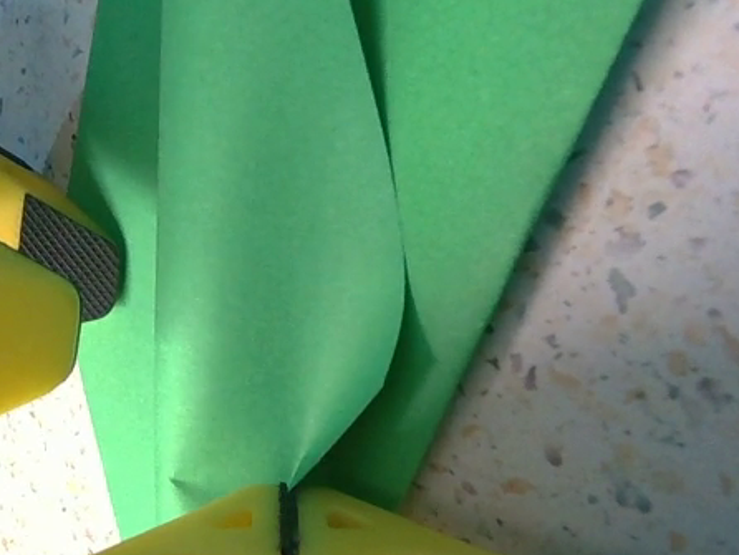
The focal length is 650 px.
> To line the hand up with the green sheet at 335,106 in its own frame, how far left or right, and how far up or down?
0.5 centimeters to the right, 5.6 centimeters up
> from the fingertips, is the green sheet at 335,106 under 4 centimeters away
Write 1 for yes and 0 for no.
0
